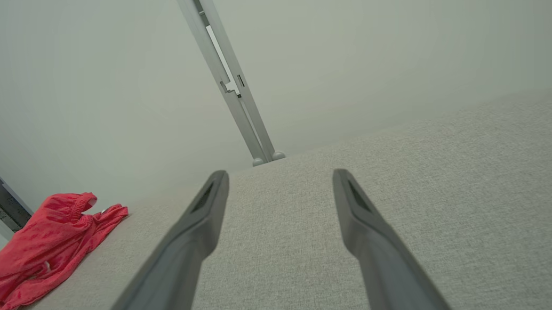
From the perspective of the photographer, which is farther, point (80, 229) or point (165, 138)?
point (165, 138)

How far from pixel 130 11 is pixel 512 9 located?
93.5cm

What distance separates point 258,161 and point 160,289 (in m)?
0.780

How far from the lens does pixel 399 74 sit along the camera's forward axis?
0.690 meters

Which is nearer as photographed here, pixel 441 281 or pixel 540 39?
pixel 441 281

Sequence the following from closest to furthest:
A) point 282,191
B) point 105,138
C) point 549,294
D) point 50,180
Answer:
point 549,294 → point 282,191 → point 105,138 → point 50,180

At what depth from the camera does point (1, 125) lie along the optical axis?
85.1 cm

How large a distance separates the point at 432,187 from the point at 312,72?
1.623 ft

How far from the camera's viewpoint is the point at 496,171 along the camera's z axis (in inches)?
10.89

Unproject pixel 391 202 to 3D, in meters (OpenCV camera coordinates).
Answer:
(0.126, 0.052, 0.290)

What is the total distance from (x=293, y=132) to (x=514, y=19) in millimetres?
601

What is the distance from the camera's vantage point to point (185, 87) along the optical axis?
752 mm

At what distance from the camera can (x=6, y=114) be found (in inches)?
32.73

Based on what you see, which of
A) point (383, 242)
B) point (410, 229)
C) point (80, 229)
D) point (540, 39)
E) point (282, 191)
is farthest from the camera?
point (540, 39)

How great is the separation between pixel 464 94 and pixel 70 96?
113.4 cm

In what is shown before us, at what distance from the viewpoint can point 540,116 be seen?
335mm

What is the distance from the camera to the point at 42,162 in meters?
0.910

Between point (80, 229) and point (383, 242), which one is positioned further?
point (80, 229)

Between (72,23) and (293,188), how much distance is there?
2.538ft

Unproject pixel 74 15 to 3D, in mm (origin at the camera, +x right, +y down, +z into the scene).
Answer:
(-542, -377, 682)

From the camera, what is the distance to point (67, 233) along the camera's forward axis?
41.3cm

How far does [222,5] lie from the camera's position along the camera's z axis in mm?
651

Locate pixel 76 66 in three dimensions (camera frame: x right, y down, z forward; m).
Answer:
(-0.582, -0.259, 0.744)
